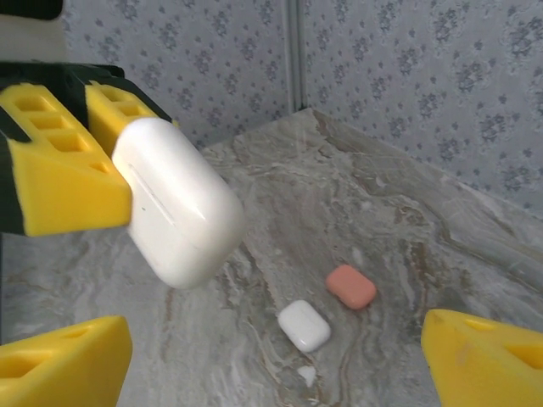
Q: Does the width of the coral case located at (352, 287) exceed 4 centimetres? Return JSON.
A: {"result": true}
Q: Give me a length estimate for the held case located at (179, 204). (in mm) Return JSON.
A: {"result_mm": 49}
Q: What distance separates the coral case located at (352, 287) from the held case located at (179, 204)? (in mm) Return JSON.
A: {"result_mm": 355}
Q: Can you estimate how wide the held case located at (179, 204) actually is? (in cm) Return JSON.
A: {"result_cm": 3.4}
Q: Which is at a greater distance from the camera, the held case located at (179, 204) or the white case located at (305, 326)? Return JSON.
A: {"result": "white case"}
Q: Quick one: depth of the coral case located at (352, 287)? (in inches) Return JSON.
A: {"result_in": 16.0}
